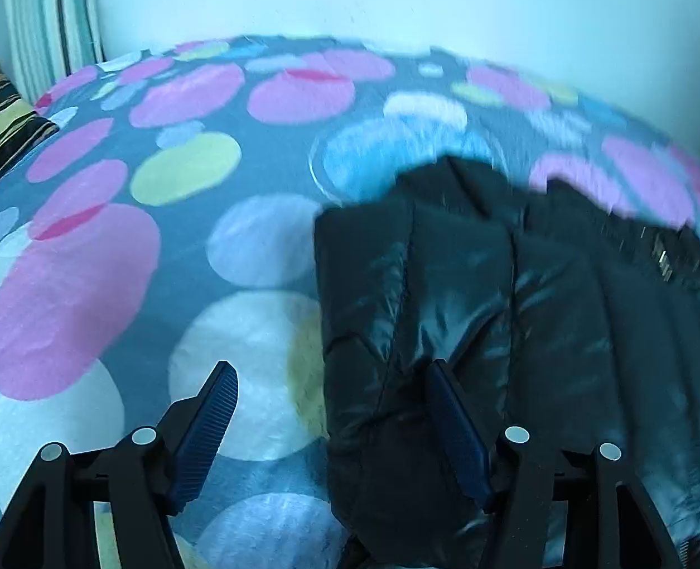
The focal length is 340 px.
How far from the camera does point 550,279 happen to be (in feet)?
0.45

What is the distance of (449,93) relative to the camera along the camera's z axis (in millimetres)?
337

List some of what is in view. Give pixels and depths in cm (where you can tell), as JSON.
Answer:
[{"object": "bed", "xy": [109, 267], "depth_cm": 18.7}, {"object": "black puffer jacket", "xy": [527, 323], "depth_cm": 12.6}, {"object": "striped cushion", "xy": [37, 4]}]

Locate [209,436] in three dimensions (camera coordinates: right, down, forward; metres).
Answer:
(-0.039, 0.042, 0.084)

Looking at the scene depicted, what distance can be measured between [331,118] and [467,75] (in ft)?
0.76

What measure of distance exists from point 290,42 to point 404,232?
0.51 meters

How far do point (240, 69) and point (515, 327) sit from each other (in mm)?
448

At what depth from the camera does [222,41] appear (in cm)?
49.1

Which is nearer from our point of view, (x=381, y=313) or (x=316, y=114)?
(x=381, y=313)

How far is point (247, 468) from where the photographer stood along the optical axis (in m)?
0.13

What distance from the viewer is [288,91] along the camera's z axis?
0.33m

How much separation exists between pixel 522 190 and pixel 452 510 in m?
0.18

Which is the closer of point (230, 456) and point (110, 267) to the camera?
point (230, 456)

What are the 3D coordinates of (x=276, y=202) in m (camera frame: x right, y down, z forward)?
(-0.050, -0.055, 0.225)

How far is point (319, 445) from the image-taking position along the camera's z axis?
0.14 meters

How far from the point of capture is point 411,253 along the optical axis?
13.4cm

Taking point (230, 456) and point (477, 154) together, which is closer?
point (230, 456)

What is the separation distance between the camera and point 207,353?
157mm
